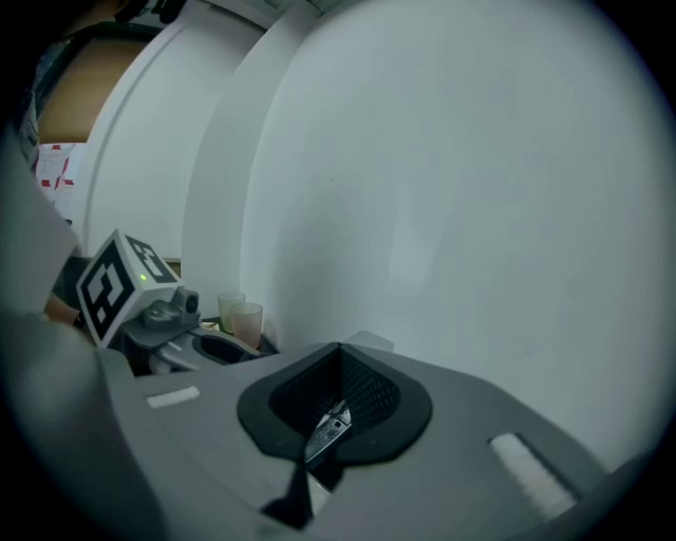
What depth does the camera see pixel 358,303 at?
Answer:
It's about 22.3 cm away.
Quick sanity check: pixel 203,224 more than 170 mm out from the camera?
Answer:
Yes
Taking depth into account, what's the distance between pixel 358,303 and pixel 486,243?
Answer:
Close to 17.2 cm.
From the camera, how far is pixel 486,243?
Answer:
The camera is 12.7 cm from pixel 486,243.
